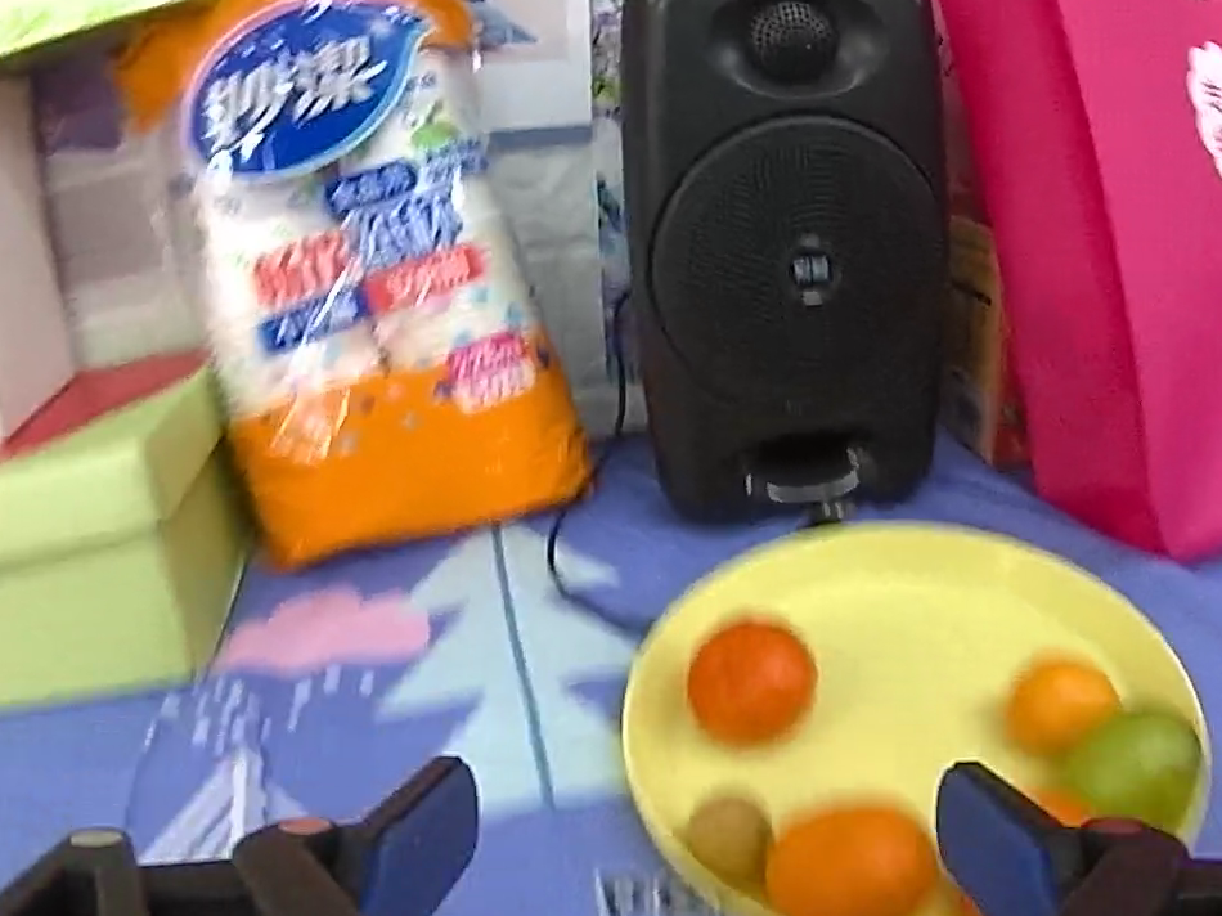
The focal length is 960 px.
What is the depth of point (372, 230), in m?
0.350
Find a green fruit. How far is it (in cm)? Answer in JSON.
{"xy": [1132, 762], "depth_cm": 24.4}
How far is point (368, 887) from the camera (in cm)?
10.0
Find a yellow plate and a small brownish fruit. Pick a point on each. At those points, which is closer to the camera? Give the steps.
Yellow plate: pixel (926, 596), depth ≈ 35.6 cm
Small brownish fruit: pixel (727, 834), depth ≈ 25.0 cm
Compare the depths: 25.0 < 35.6
Closer to the camera: small brownish fruit
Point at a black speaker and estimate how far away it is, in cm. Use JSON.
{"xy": [785, 236], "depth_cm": 34.6}
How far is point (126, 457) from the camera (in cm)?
27.6
